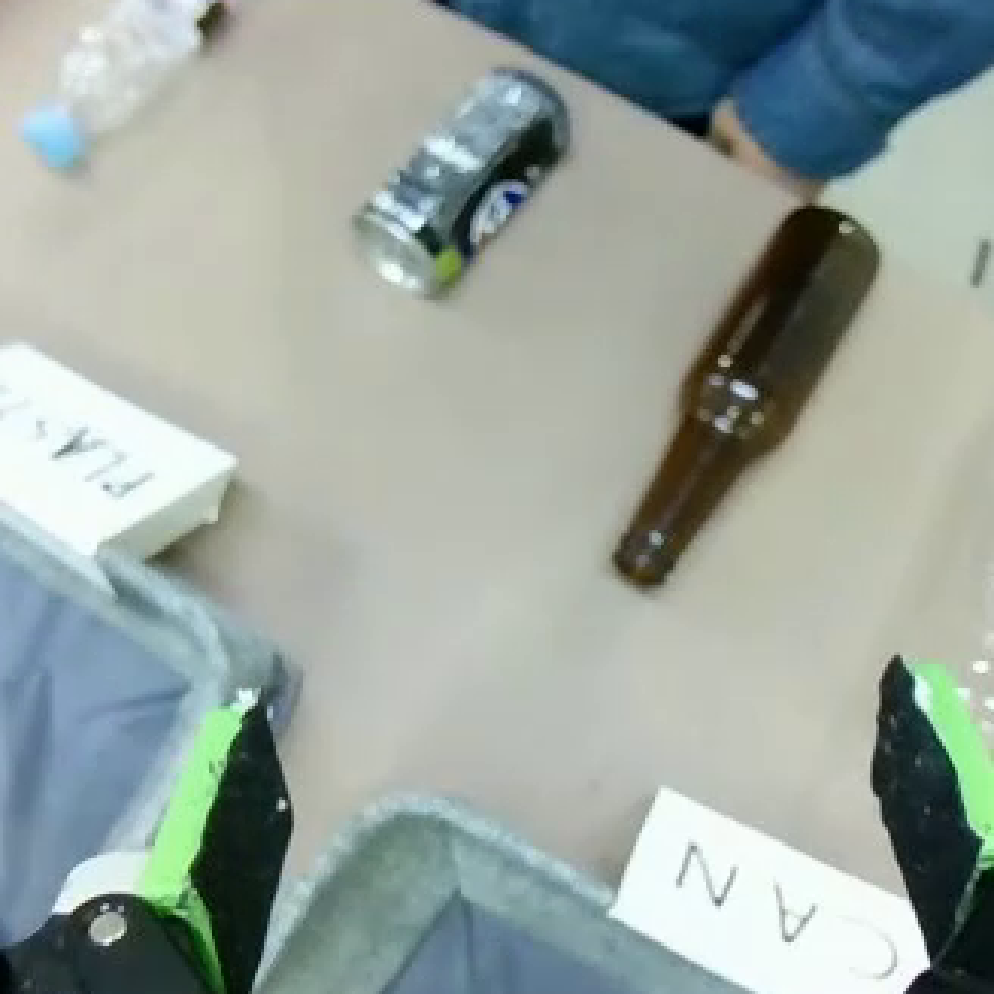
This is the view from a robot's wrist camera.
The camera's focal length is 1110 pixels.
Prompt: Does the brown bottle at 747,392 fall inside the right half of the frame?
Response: yes

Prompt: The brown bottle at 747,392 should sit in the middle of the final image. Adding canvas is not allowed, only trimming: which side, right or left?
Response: left

